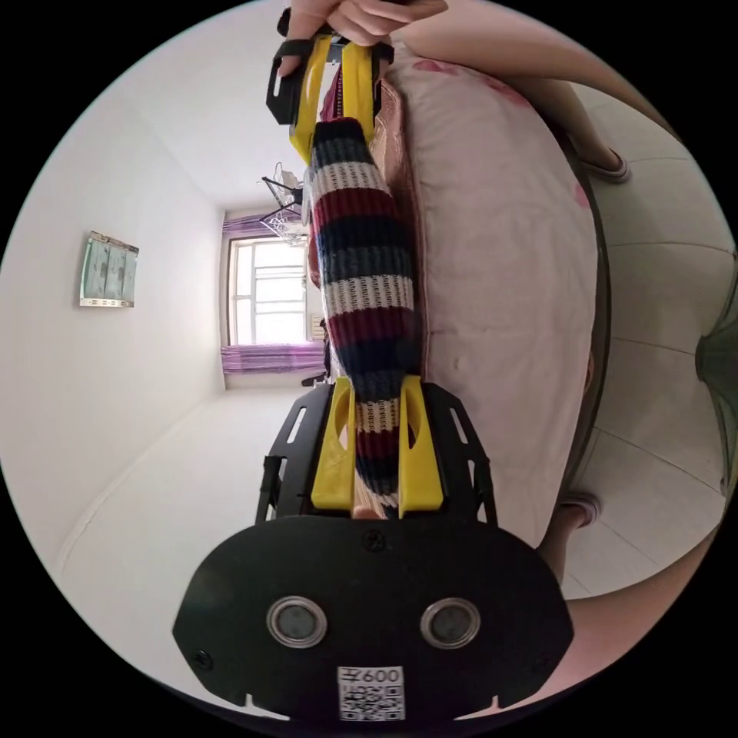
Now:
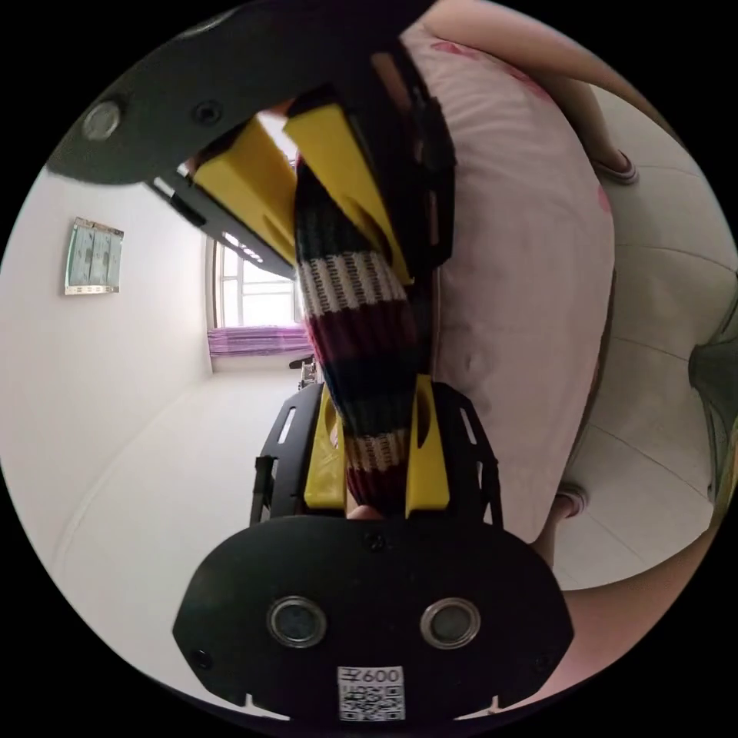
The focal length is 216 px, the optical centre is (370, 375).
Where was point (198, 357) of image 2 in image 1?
[211, 373]
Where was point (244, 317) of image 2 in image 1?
[257, 336]
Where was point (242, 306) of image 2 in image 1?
[255, 324]
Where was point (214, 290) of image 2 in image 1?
[227, 309]
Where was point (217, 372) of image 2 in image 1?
[230, 389]
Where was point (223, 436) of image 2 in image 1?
[234, 451]
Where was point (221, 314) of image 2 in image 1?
[234, 331]
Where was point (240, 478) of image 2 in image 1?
[250, 493]
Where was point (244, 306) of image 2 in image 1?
[257, 324]
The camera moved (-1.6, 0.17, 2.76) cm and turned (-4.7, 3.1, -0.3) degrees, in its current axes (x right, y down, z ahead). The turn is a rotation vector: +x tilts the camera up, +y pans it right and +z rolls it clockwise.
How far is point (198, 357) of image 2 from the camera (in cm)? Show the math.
Same point in image 1: (211, 373)
Lens distortion: too large to triangulate
Depth ≈ 361.7 cm
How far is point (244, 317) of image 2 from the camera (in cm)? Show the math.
Same point in image 1: (257, 336)
Lens distortion: too large to triangulate
Depth ≈ 440.1 cm
